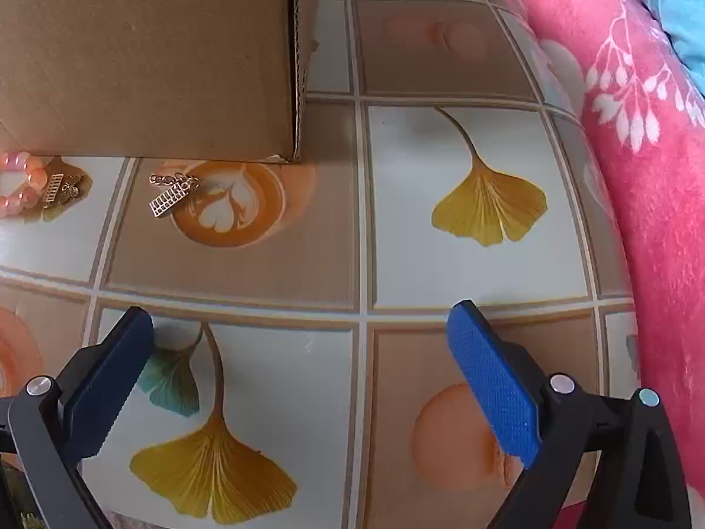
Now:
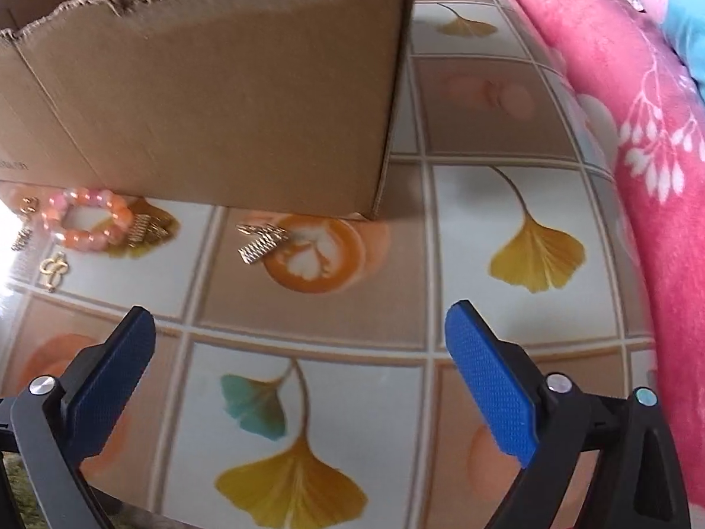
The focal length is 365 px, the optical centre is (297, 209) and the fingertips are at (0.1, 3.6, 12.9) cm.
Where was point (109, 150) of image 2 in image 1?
[17, 108]
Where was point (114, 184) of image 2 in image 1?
[31, 146]
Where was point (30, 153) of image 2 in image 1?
out of view
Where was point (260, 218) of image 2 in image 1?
[172, 167]
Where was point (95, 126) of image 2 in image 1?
out of view
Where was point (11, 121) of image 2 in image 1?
out of view
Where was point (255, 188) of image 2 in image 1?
[161, 133]
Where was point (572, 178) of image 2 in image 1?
[530, 119]
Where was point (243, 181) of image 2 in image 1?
[149, 126]
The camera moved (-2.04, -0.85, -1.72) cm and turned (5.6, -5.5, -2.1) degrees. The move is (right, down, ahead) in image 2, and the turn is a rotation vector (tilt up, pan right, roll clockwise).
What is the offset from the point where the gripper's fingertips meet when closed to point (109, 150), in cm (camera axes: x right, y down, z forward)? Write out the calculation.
Match in image 1: (17, 108)
Lens distortion: too large to triangulate
Estimated depth ≈ 14.9 cm
Right of the camera ≈ -8.6 cm
Down from the camera ≈ -2.7 cm
Offset = (right, down, depth) - fingertips = (-8.6, -2.7, 14.9) - (0.1, 3.6, 12.9) = (-8.7, -6.3, 2.0) cm
Is that point where the fingertips would close? no
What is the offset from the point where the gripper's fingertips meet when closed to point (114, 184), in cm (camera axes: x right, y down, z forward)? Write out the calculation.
Match in image 1: (31, 146)
Lens distortion: too large to triangulate
Estimated depth ≈ 17.4 cm
Right of the camera ≈ -9.6 cm
Down from the camera ≈ -1.3 cm
Offset = (right, down, depth) - fingertips = (-9.6, -1.3, 17.4) - (0.1, 3.6, 12.9) = (-9.7, -4.9, 4.5) cm
Is that point where the fingertips would close? no
